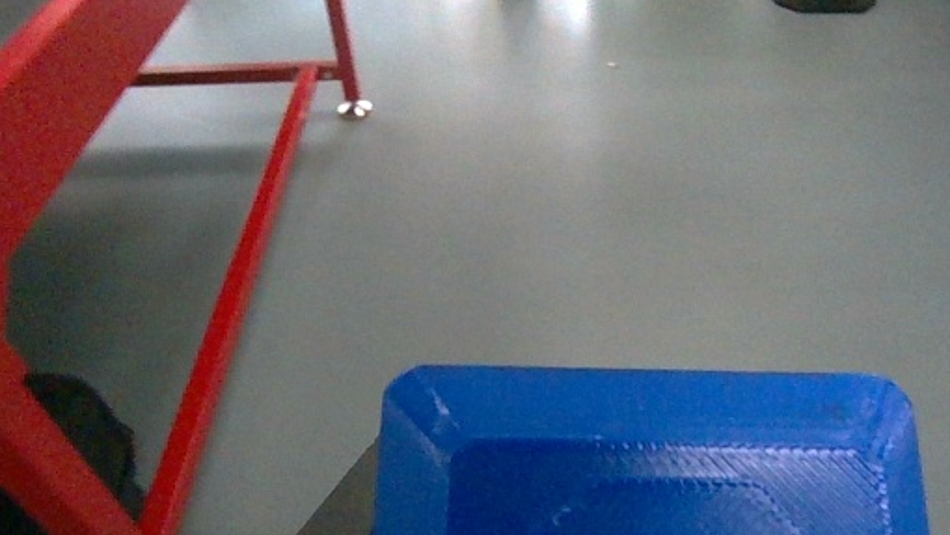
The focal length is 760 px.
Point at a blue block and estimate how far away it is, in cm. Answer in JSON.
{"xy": [589, 526], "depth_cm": 6.0}
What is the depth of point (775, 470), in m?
0.062
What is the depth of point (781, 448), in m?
0.063
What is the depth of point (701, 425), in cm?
6.3
